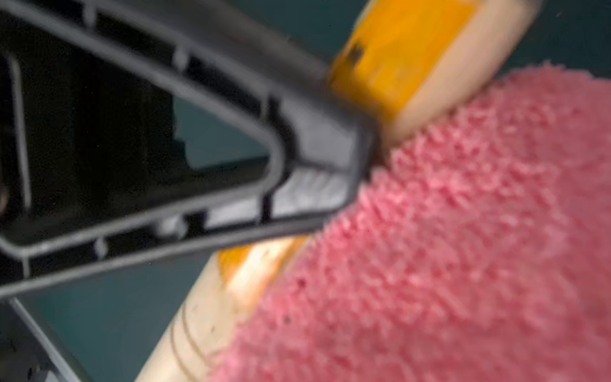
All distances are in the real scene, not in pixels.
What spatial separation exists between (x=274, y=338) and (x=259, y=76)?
0.030 metres

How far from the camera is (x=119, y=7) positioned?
6.3 centimetres

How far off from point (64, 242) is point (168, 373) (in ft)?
0.115

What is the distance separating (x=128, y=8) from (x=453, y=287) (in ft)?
0.173

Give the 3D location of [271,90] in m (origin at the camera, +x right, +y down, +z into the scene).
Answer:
(-0.005, -0.012, 0.062)

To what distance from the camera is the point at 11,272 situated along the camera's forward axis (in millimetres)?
78

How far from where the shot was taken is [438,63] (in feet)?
0.203

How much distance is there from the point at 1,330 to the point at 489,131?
49.0 centimetres

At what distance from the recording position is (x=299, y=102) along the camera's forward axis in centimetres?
6.1

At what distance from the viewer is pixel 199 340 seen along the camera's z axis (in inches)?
3.48

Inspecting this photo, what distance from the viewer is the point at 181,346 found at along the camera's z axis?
9.2 centimetres

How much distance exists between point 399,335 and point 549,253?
18 mm

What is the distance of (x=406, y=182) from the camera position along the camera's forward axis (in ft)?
0.204

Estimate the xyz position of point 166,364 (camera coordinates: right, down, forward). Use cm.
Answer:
(-2.8, 3.2, 9.4)

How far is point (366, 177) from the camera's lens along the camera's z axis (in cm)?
6.3

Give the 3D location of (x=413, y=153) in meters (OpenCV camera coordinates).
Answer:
(0.014, -0.005, 0.064)

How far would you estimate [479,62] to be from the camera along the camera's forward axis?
63 mm

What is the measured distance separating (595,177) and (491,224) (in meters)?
0.015
